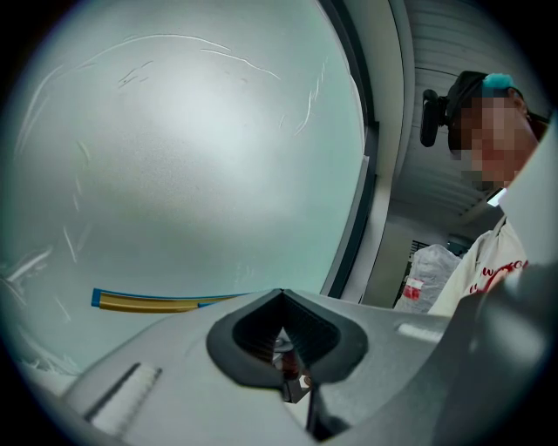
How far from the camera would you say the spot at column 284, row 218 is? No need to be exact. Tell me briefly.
Looks like 28 cm.
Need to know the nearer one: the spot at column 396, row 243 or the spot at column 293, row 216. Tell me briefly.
Should be the spot at column 293, row 216.
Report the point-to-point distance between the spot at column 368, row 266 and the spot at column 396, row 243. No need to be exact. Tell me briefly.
About 48 cm.
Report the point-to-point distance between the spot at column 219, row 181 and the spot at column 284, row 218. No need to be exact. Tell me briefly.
The distance is about 16 cm.
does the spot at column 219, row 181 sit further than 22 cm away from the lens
No.
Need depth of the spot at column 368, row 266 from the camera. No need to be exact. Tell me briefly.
The camera is 148 cm from the spot at column 368, row 266.
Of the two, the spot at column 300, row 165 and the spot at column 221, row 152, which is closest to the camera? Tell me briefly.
The spot at column 221, row 152 is in front.
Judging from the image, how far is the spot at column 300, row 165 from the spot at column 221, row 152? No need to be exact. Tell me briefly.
It's about 18 cm.
